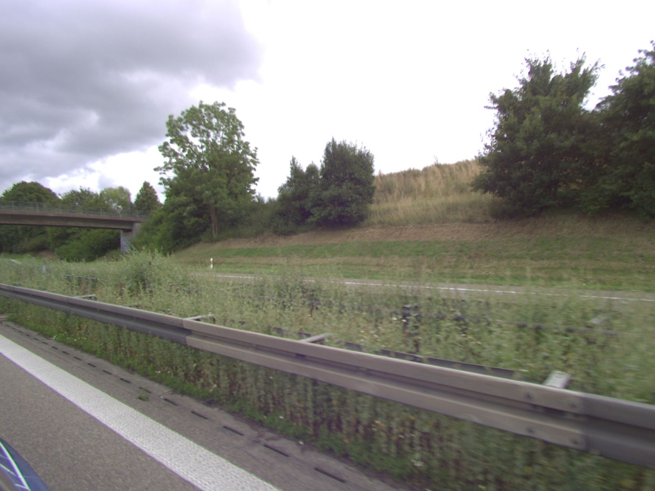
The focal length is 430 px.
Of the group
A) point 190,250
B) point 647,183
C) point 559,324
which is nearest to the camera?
point 559,324

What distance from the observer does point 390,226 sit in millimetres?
26685

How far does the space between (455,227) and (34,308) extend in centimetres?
1928

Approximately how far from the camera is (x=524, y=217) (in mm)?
20985

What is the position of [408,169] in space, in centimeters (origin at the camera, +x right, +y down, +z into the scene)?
(704, -642, 3669)

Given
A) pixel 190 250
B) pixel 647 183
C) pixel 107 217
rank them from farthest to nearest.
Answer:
pixel 107 217
pixel 190 250
pixel 647 183

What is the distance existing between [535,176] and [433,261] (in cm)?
660

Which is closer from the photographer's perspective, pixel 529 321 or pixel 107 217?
pixel 529 321

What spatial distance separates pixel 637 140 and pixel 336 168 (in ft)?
57.2

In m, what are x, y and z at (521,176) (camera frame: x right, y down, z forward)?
(10.70, -3.71, 22.99)

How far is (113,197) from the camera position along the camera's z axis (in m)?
77.0

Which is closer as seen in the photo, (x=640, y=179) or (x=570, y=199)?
(x=640, y=179)

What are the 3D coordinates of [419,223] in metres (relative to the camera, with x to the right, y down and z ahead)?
(5.49, -1.27, 25.19)

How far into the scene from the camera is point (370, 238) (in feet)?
87.8

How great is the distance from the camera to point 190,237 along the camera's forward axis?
4343 centimetres

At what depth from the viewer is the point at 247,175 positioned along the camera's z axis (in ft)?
132

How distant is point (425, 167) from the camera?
117 ft

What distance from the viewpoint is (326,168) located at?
2880cm

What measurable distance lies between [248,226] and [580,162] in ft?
87.6

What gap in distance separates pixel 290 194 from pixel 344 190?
653 centimetres

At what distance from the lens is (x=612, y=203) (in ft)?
60.5

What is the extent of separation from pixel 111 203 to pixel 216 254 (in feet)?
161

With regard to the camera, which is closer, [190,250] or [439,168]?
[439,168]
